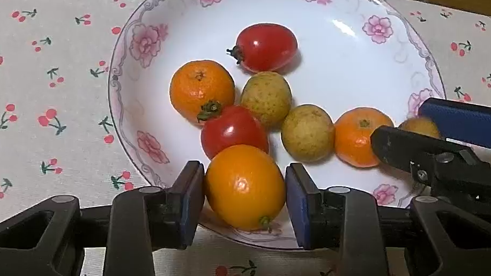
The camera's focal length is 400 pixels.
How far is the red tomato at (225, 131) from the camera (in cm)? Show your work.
Real span ≈ 2.9 cm
Opposite edges: (200, 135), (263, 127)
Apparent span = √((263 − 200)² + (135 − 127)²) = 64 px
Distance from the camera = focal length × real span / apparent span = 400 × 2.9 / 64 = 18.1 cm
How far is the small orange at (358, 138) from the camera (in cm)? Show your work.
Real span ≈ 3.2 cm
Opposite edges: (349, 164), (370, 107)
Apparent span = √((370 − 349)² + (164 − 107)²) = 61 px
Distance from the camera = focal length × real span / apparent span = 400 × 3.2 / 61 = 21.0 cm
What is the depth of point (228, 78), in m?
0.205
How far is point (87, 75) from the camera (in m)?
0.232
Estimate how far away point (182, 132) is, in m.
0.209
